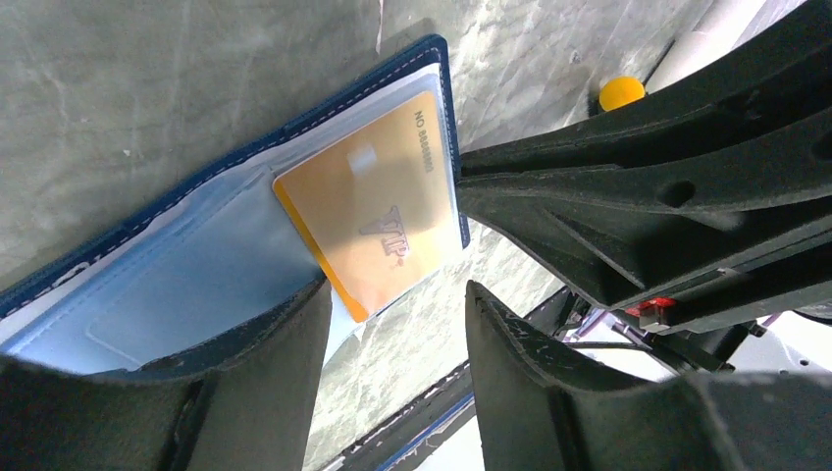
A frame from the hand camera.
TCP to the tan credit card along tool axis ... 0.019 m
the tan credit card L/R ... left
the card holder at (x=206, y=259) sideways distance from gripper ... 0.051 m left
